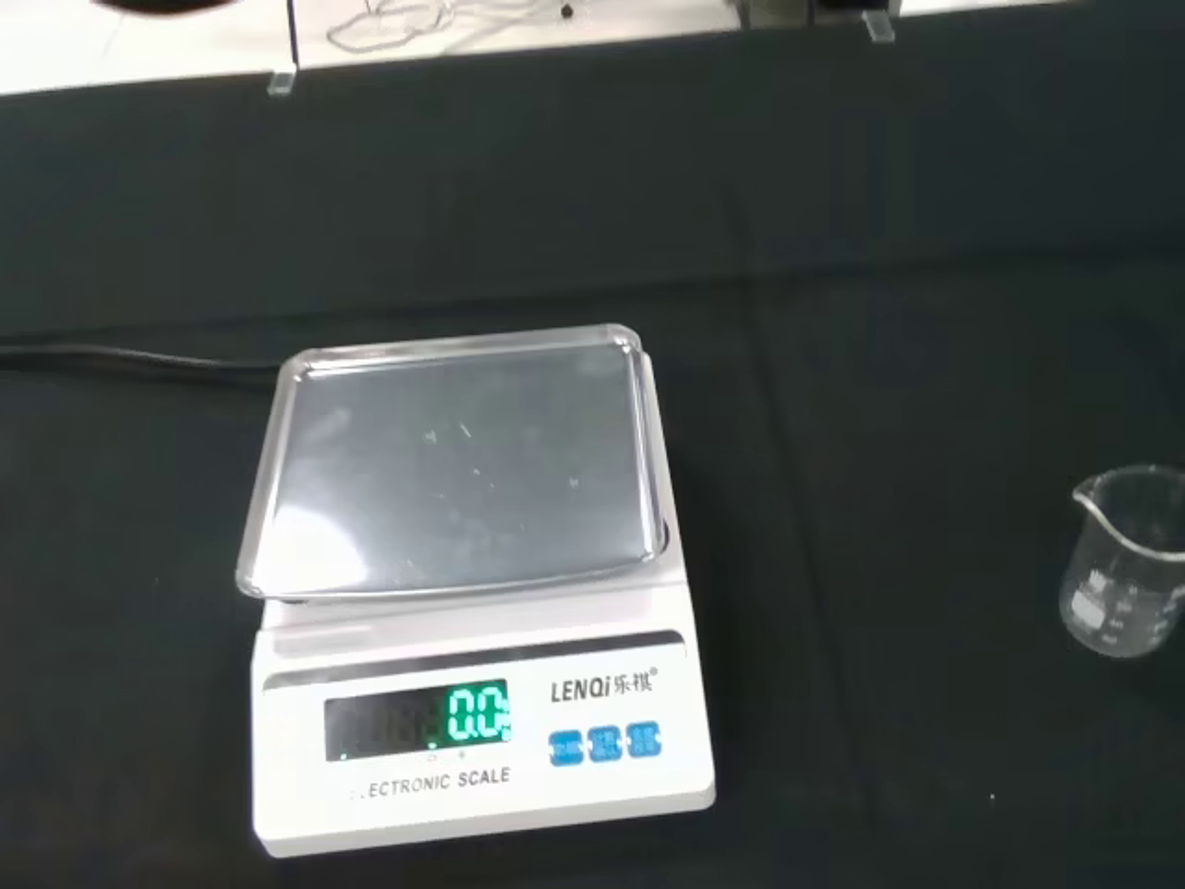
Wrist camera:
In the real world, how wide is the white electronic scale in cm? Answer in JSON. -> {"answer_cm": 18.3}
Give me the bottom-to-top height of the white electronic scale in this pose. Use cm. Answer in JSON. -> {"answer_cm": 7.5}
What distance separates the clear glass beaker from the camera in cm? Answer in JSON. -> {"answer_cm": 48.5}
